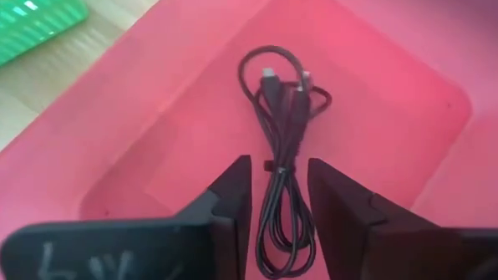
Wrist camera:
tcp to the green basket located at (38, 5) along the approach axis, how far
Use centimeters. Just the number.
7.4

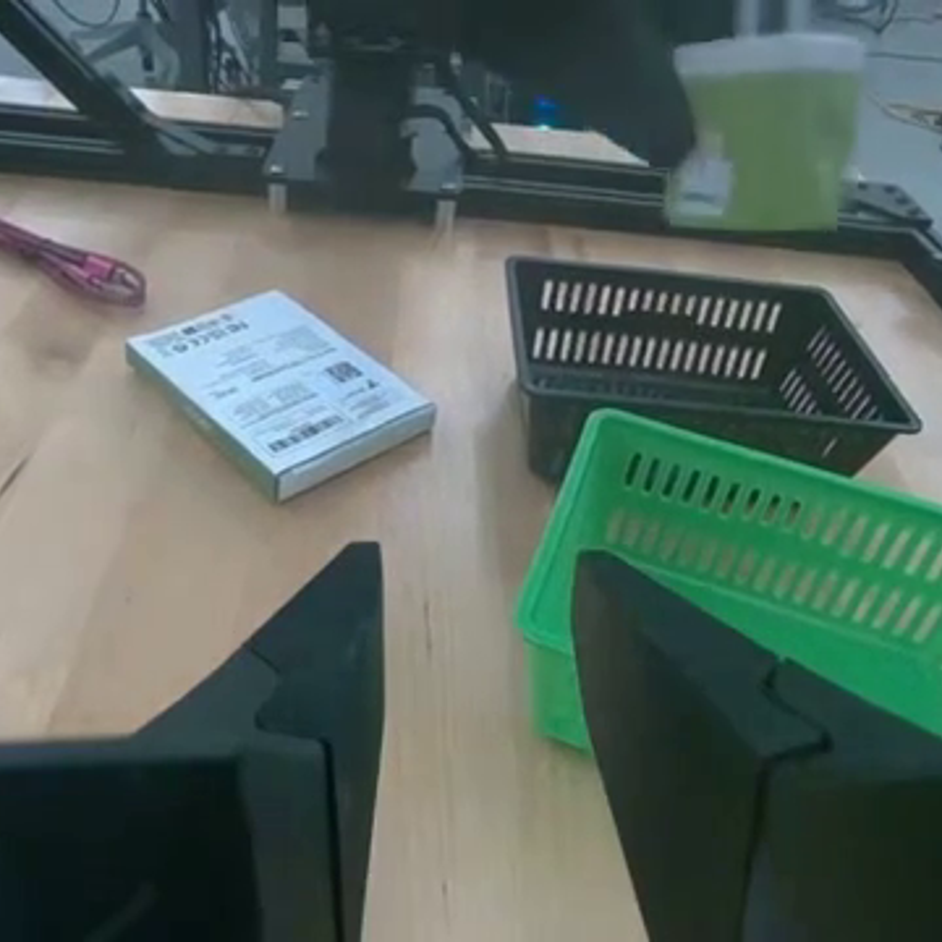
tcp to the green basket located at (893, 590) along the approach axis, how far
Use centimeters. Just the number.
16.4

